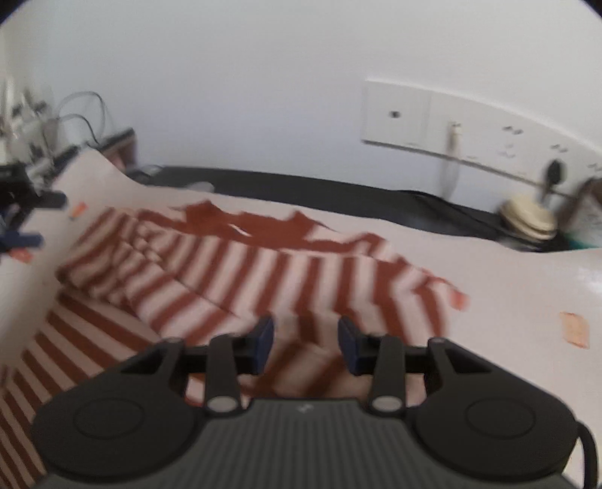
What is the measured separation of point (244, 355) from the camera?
0.09m

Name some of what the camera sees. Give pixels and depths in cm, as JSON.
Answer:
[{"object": "stacked pale discs", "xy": [531, 222], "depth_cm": 27.6}]

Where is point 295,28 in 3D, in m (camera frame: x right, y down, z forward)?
(-0.013, -0.317, 0.290)

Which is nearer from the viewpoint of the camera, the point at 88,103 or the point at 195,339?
the point at 195,339

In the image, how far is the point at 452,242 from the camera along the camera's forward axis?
0.29 meters

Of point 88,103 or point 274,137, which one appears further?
point 88,103

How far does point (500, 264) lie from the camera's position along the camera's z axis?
0.26 meters

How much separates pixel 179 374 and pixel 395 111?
377 mm

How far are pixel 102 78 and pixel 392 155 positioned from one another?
0.67m

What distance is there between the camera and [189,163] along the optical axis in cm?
50.7

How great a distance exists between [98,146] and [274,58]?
43.2 cm

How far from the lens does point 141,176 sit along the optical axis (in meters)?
0.49

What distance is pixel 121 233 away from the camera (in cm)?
30.6

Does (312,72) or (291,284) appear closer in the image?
(291,284)

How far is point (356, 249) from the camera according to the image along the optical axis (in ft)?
0.92

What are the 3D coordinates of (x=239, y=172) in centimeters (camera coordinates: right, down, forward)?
(-11.3, -14.6, 45.7)

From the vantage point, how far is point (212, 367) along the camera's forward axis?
7.2 cm

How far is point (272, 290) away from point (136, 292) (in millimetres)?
140
